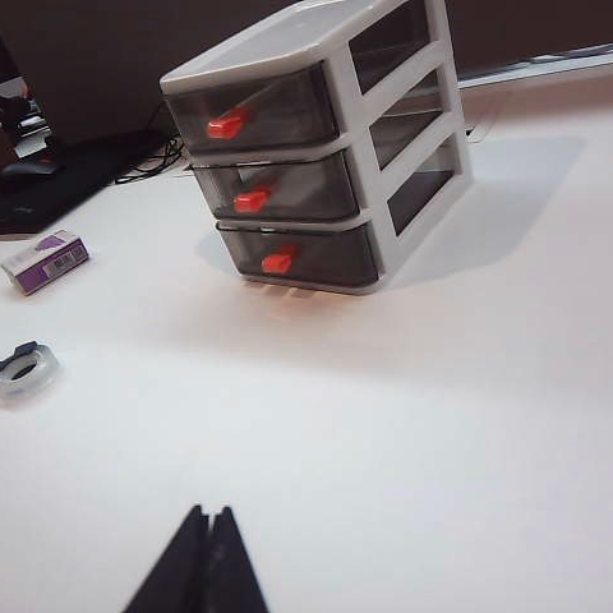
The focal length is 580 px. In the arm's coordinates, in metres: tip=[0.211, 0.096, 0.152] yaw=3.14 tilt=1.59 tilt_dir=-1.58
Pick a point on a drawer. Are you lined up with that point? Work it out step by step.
Drawer: pixel (309, 189)
Spot straight below the gripper: below the picture
Error right in the picture ≈ 0.016 m
Error up in the picture ≈ 0.282 m
Picture right, in the arm's axes = (cos(yaw), sin(yaw)) = (cos(3.14), sin(3.14)) = (-1.000, 0.002)
Picture up, in the arm's axes = (-sin(yaw), cos(yaw)) = (-0.002, -1.000)
Move = error right * picture right + error up * picture up = 0.016 * (-1.000, 0.002) + 0.282 * (-0.002, -1.000) = (-0.017, -0.282) m
New position = tip + move = (0.211, 0.096) + (-0.017, -0.282) = (0.194, -0.186) m
Length of the move = sqrt((-0.017)^2 + (-0.282)^2) = 0.283 m
Lined up (within 0.02 m)? 0.283 >= 0.02, so no
